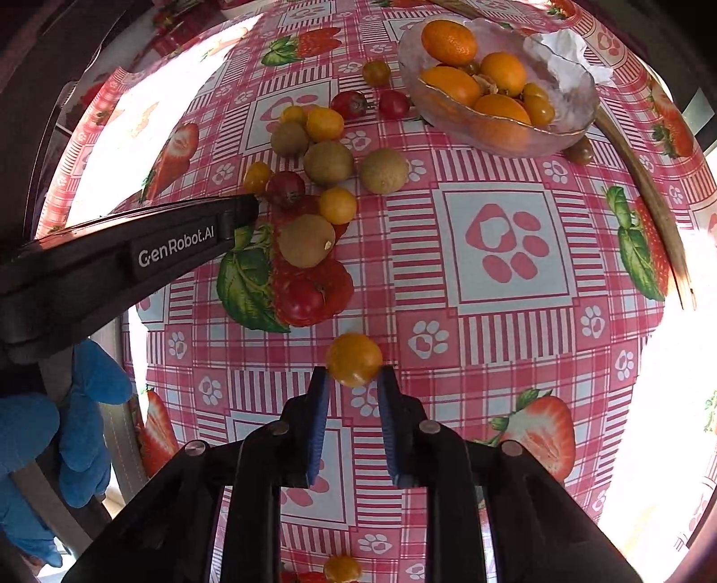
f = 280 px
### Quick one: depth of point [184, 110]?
20.1 centimeters

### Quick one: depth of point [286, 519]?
12.8 centimeters

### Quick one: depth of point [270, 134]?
16.7 centimeters

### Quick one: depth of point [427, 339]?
12.8 centimeters

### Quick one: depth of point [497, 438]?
11.4 centimeters

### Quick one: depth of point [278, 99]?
17.3 centimeters

